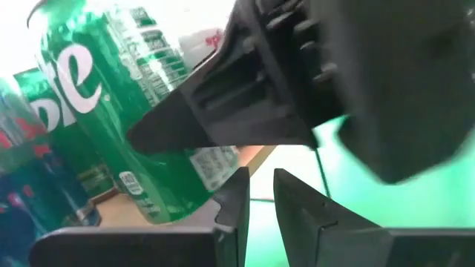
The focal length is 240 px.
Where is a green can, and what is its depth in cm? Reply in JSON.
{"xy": [109, 55], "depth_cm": 10.0}
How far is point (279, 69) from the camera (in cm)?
7.5
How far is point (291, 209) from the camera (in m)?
0.078
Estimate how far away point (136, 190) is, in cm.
12.2
